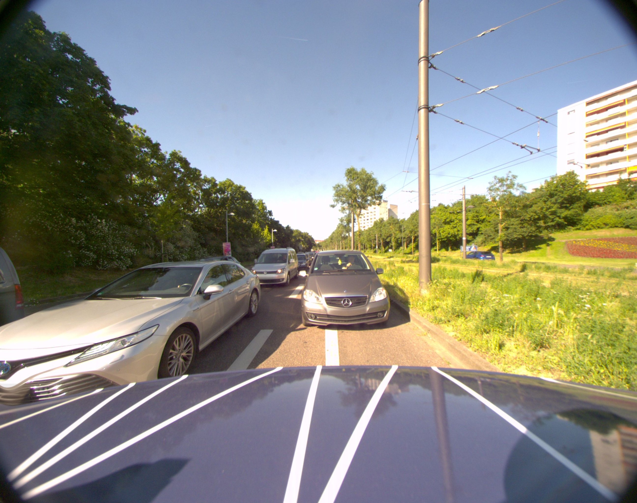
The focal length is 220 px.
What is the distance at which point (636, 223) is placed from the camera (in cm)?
3035

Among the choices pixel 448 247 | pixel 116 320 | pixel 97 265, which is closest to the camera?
pixel 116 320

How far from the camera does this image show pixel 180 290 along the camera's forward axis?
4389mm

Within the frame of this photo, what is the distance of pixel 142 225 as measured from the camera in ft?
65.9

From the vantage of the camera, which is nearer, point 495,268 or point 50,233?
point 50,233

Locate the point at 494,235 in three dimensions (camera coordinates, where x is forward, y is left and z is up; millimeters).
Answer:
(35723, -27827, 2892)

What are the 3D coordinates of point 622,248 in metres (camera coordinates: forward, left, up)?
(27.25, -36.87, 0.69)

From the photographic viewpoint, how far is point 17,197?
8.91 meters

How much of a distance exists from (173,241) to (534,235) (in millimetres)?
54026

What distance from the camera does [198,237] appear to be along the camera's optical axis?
2701cm

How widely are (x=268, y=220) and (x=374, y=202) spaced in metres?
43.8

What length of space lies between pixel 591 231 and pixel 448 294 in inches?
1831

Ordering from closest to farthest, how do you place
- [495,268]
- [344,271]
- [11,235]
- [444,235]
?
[344,271] < [11,235] < [495,268] < [444,235]

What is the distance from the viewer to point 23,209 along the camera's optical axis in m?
11.9

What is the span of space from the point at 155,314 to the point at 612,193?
60.0 m

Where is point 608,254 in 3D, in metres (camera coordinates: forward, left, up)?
(26.51, -34.17, -0.02)

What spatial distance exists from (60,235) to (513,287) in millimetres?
22469

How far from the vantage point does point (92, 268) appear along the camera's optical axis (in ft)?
46.2

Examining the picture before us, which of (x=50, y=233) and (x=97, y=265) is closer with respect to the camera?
(x=50, y=233)

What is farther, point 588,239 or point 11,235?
point 588,239

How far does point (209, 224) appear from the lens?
2777cm

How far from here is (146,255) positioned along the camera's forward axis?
1729cm

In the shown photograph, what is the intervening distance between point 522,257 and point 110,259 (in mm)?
46999
